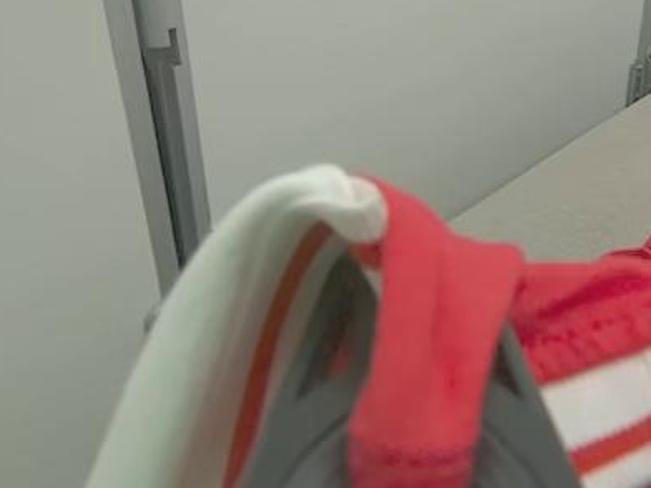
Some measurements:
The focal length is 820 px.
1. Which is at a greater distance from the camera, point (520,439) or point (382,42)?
Point (382,42).
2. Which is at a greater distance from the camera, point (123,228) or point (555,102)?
Point (555,102).
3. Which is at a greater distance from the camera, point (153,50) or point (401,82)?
Point (401,82).
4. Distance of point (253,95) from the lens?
83.6 cm.
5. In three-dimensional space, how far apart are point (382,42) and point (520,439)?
91.7 cm.
